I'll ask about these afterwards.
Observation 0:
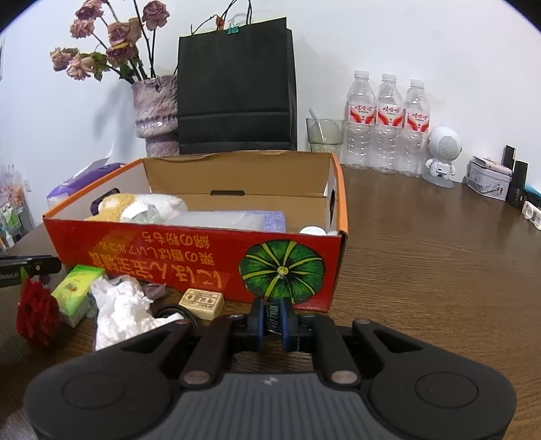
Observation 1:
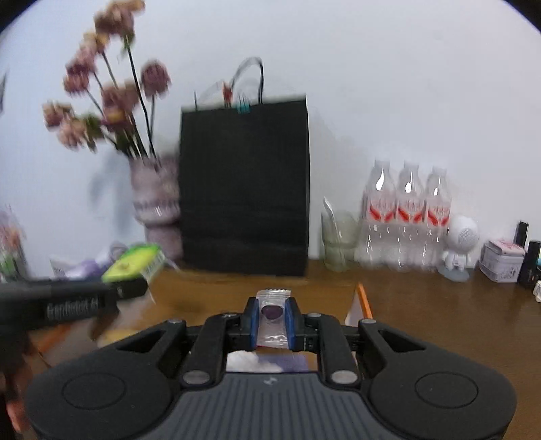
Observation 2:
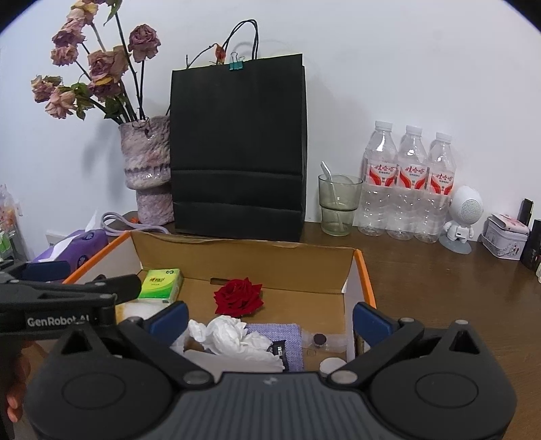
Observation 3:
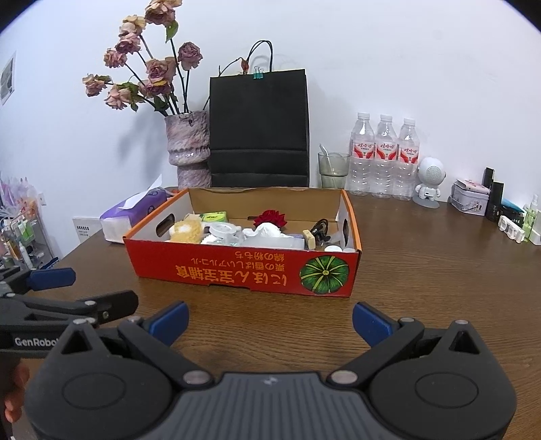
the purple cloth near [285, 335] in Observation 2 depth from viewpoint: 254 mm.
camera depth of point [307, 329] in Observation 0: 95 mm.
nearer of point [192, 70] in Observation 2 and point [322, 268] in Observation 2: Point [322, 268] in Observation 2.
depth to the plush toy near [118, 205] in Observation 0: 251 mm.
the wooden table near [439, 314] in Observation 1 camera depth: 336 mm.
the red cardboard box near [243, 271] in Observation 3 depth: 312 mm.
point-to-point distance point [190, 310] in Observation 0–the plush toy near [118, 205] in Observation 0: 166 mm.
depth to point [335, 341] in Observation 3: 254 mm.
